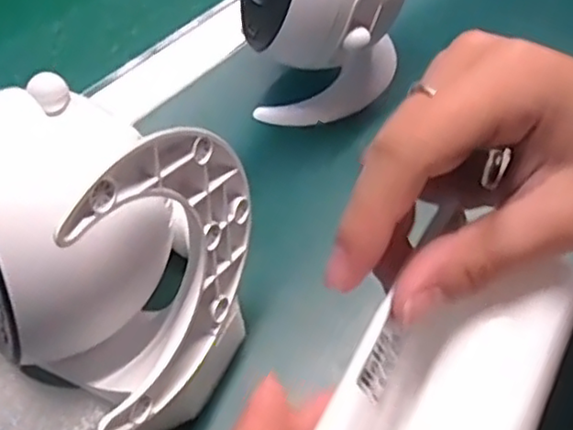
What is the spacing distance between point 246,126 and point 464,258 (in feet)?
0.870

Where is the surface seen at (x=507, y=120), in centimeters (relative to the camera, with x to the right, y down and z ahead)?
(6.0, -2.6, 17.6)

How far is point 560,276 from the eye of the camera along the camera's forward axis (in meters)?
0.203

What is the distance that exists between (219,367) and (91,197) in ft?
0.486

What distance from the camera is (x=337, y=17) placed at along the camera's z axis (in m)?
0.364

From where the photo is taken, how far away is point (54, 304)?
25.6 centimetres

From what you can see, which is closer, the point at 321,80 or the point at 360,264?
the point at 360,264

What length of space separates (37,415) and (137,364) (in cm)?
5.3

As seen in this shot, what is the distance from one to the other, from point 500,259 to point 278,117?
0.854 feet

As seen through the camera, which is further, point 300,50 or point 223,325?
point 300,50

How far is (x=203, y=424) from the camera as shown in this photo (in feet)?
1.094

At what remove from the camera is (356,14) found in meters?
0.363

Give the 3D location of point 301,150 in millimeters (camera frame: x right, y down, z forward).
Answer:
(10, -43, 434)

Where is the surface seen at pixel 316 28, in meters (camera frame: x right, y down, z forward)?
(0.017, -0.106, 0.368)

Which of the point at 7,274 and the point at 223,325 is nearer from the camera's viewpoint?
the point at 7,274

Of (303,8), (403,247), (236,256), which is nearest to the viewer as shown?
(403,247)

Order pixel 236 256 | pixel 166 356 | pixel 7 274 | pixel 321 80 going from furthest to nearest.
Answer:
pixel 321 80
pixel 236 256
pixel 166 356
pixel 7 274

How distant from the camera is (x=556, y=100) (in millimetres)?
178

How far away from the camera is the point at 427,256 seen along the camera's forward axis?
18.8cm

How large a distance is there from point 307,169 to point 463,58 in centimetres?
24.6

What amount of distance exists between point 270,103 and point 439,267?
10.54 inches

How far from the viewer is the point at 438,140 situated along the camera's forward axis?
17.2cm

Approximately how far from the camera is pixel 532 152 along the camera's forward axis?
187 mm
